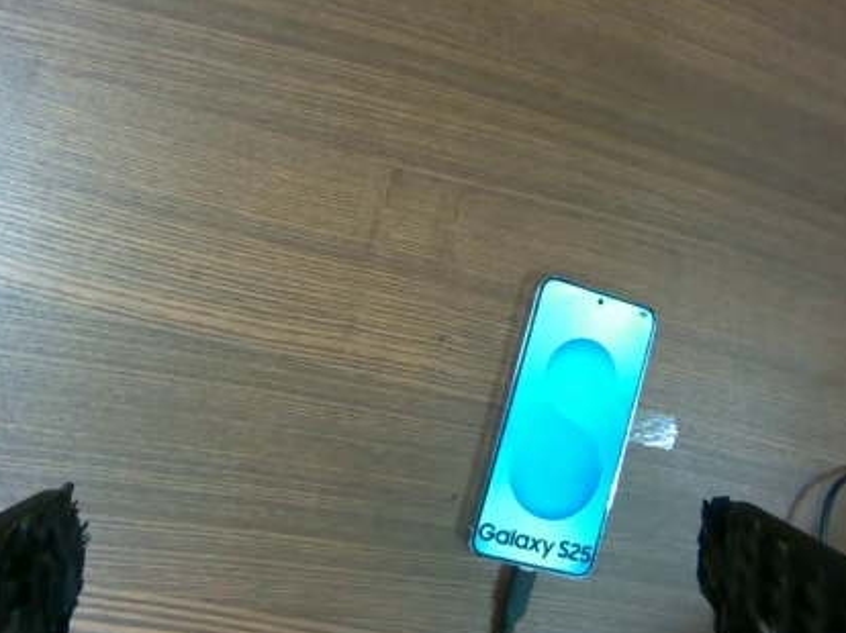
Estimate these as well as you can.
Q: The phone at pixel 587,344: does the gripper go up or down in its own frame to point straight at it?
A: Down
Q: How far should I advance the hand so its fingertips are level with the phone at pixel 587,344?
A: Approximately 22.9cm
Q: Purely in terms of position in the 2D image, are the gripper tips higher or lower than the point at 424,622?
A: Higher
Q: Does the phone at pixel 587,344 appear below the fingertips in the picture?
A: No
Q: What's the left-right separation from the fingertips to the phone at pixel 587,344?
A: 9.6cm to the right
